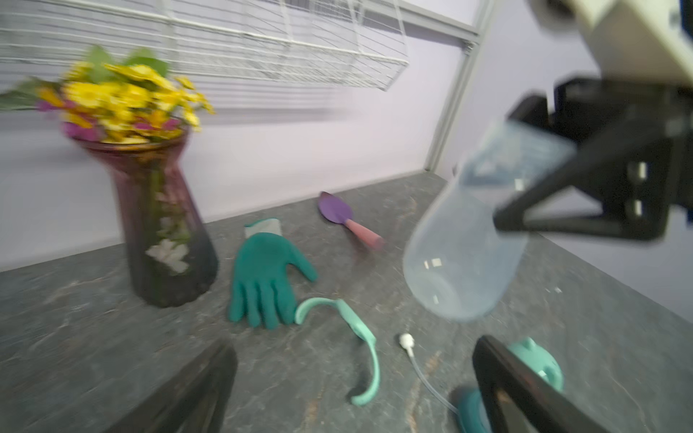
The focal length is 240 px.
From the viewpoint of this photo, pixel [291, 179] is 58 centimeters away.
The camera is separated from pixel [63, 301] by 31 centimeters.
Compared with pixel [142, 136], pixel [440, 346] is farther from the lens by 12 centimeters.
